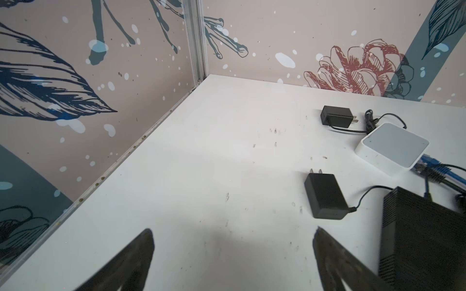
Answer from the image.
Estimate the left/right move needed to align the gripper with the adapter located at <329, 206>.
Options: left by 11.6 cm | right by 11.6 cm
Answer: right by 11.6 cm
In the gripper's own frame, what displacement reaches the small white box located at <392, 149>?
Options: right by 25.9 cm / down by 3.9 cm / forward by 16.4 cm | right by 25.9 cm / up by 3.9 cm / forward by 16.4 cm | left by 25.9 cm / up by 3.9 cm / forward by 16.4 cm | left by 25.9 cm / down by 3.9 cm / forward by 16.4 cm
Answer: right by 25.9 cm / down by 3.9 cm / forward by 16.4 cm
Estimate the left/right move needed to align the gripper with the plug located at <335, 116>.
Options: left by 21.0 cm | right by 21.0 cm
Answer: right by 21.0 cm
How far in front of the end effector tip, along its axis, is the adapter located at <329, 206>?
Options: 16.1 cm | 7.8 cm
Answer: 7.8 cm
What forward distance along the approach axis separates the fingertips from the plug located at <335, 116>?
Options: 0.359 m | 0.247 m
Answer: 0.247 m
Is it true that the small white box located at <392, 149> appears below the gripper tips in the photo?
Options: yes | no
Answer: no
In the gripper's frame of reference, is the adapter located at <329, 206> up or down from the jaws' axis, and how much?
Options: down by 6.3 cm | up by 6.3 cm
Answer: down by 6.3 cm
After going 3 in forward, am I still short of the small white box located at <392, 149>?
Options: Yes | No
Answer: Yes
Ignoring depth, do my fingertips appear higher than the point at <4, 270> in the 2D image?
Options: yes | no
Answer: yes
